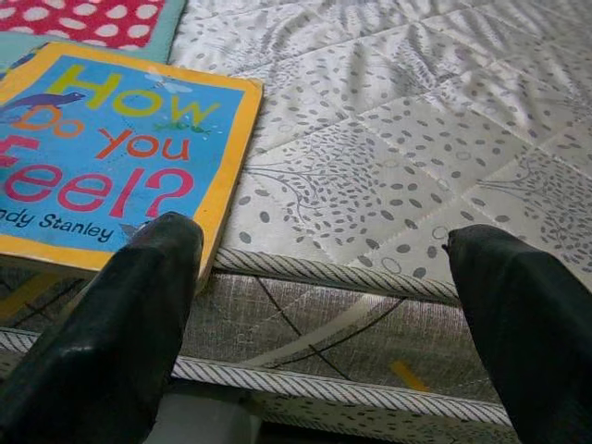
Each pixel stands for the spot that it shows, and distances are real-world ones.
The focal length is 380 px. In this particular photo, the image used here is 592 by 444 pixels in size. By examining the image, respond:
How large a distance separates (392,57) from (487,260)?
320 mm

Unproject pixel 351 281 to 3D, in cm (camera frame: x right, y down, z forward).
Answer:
(2.7, 3.2, 19.1)

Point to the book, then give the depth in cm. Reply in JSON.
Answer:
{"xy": [112, 157], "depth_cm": 21.5}

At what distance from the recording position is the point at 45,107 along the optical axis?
233mm

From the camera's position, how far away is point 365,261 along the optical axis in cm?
20.2

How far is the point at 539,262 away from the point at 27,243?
0.647ft

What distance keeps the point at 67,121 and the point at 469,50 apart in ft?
1.201

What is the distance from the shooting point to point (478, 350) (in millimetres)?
86

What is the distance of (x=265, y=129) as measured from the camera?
0.870 feet

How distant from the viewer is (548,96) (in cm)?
33.7

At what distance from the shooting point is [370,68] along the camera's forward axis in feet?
1.100

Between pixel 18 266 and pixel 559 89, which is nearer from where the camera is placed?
pixel 18 266

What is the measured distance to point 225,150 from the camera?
0.235 m

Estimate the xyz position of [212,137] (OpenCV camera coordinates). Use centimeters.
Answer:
(-5.4, -5.2, 24.1)

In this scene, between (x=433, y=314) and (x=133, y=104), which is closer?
(x=433, y=314)

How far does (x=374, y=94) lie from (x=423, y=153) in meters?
0.074

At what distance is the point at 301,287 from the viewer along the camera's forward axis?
7.46 inches

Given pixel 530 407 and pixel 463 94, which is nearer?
pixel 530 407
